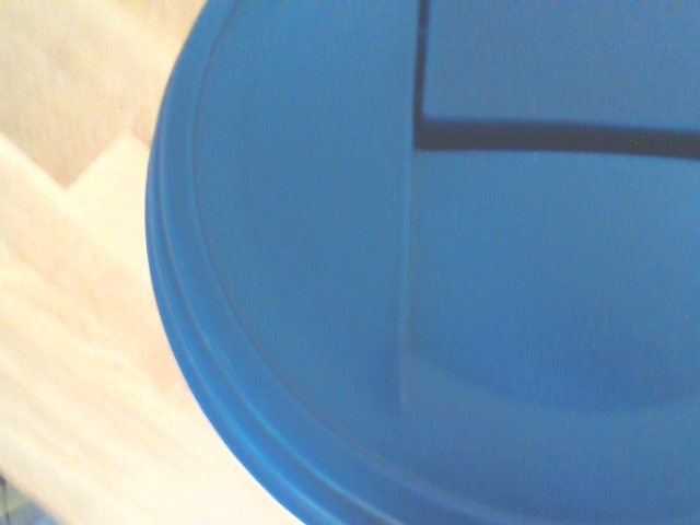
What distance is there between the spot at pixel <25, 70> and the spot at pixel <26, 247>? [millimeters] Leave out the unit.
99
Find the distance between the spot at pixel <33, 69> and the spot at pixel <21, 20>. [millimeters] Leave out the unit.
28
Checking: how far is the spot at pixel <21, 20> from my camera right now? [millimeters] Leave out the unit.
373
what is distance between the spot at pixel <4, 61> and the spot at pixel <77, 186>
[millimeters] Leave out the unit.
79
